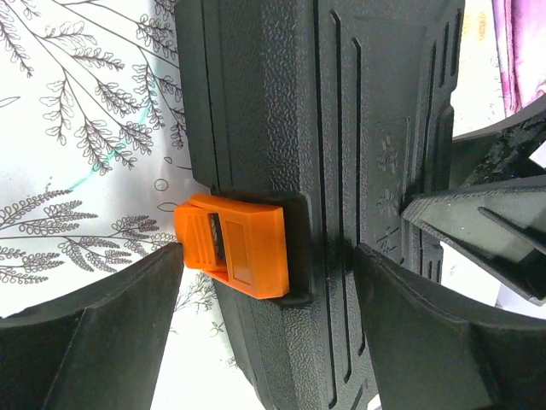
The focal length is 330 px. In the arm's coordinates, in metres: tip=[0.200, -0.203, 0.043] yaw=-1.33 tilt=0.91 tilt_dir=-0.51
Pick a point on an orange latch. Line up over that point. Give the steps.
Orange latch: pixel (252, 268)
Spot straight below the gripper: (266, 250)
Error right in the image ≈ -0.022 m
Error up in the image ≈ 0.005 m, after correcting for the viewing angle (in raw pixels, the point is below the landing spot)
Image right, in the arm's axes = (cos(yaw), sin(yaw)) = (cos(-1.33), sin(-1.33)) = (0.238, -0.971)
Image up, in the arm's axes = (-sin(yaw), cos(yaw)) = (0.971, 0.238)
Move = error right × image right + error up × image up = -0.022 × (0.238, -0.971) + 0.005 × (0.971, 0.238) = (0.000, 0.023) m
New position = tip + move = (0.200, -0.203) + (0.000, 0.023) = (0.200, -0.180) m
Distance to move = √(0.000² + 0.023²) = 0.023 m
Lined up before the move (within 0.02 m)? 0.023 ≥ 0.02, so no
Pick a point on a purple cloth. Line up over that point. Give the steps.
Purple cloth: pixel (520, 19)
Spot straight below the gripper: (266, 250)
Error right in the image ≈ 0.379 m
Error up in the image ≈ 0.167 m
Image right, in the arm's axes = (cos(yaw), sin(yaw)) = (cos(-1.33), sin(-1.33)) = (0.238, -0.971)
Image up, in the arm's axes = (-sin(yaw), cos(yaw)) = (0.971, 0.238)
Move = error right × image right + error up × image up = 0.379 × (0.238, -0.971) + 0.167 × (0.971, 0.238) = (0.252, -0.328) m
New position = tip + move = (0.200, -0.203) + (0.252, -0.328) = (0.452, -0.531) m
Distance to move = √(0.252² + (-0.328)²) = 0.414 m
Lined up before the move (within 0.02 m)? 0.414 ≥ 0.02, so no
